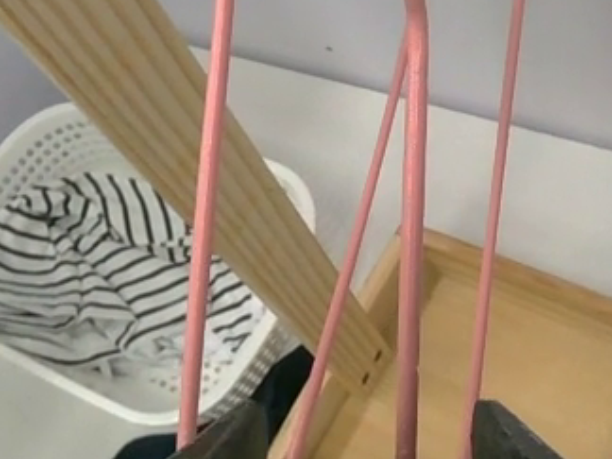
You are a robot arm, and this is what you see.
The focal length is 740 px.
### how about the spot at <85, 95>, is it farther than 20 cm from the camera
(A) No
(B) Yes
(B) Yes

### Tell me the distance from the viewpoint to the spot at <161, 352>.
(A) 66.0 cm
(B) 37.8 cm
(A) 66.0 cm

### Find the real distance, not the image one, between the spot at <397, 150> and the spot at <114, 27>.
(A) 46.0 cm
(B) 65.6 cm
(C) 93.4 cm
(A) 46.0 cm

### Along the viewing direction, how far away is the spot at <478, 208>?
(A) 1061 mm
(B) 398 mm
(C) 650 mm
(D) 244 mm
(C) 650 mm

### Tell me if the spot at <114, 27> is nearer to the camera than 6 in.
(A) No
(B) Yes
(A) No

